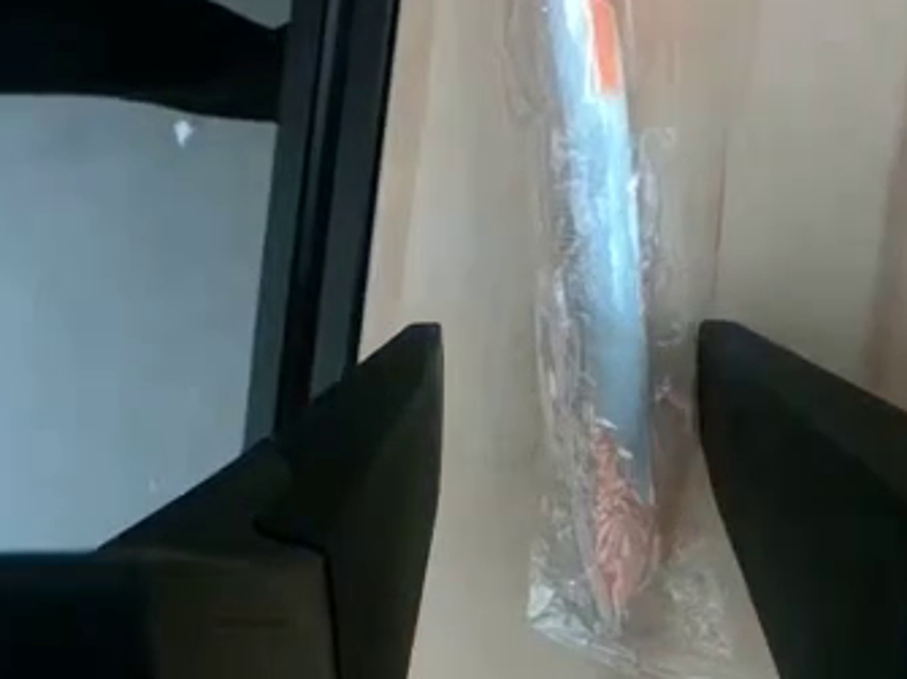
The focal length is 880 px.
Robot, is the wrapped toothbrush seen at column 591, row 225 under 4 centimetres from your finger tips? yes
